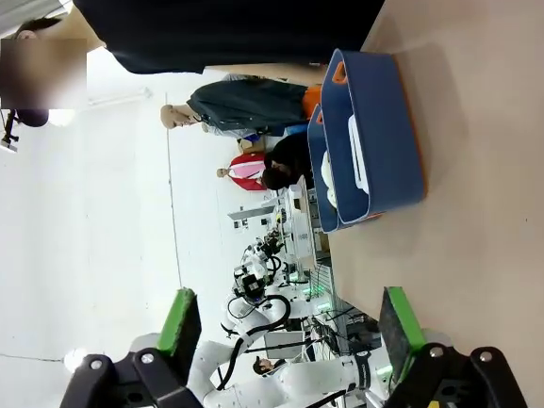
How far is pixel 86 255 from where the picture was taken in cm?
432.4

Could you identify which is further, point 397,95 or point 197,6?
point 197,6

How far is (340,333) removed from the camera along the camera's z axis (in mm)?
2013

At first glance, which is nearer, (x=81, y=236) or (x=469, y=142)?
(x=469, y=142)

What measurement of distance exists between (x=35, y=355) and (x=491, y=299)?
548.1 cm

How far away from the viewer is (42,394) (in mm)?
3692

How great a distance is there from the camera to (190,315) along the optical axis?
123 millimetres

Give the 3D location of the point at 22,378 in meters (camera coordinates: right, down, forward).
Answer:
(-3.742, 2.598, 3.637)

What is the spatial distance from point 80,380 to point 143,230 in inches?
192.24

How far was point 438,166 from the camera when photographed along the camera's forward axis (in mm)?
433

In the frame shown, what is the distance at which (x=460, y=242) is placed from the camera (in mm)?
396

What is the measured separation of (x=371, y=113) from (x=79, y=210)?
16.121ft

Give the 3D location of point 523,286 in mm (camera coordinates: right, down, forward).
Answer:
(255, 85, 273)

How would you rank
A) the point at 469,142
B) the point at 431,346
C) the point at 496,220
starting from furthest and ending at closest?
1. the point at 469,142
2. the point at 496,220
3. the point at 431,346

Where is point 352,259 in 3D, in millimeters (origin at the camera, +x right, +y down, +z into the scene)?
(227, 158, 947)

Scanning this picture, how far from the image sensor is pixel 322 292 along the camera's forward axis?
2350mm

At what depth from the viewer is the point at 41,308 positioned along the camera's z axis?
397.8 cm

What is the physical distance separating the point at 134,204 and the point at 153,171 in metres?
0.560

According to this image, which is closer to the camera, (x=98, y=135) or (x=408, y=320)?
(x=408, y=320)

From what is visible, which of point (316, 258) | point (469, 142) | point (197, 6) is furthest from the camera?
point (316, 258)

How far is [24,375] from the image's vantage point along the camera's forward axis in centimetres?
365.8

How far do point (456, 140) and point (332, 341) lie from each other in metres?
1.983

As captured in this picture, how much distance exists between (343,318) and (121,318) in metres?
3.515
